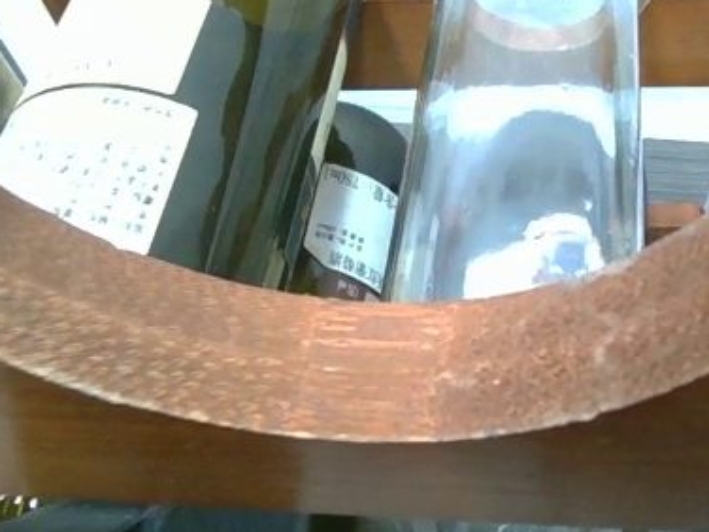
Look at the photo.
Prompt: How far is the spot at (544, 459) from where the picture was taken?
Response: 6.4 centimeters

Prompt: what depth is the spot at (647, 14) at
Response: 25.4 centimeters

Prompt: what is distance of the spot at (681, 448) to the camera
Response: 5.9 centimeters

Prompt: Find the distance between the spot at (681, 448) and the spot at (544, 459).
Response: 1.1 centimeters

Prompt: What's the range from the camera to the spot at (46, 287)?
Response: 6.9 centimeters

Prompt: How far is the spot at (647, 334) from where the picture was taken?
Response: 5.8 centimeters

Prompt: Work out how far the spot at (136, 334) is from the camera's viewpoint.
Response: 7.0 centimeters

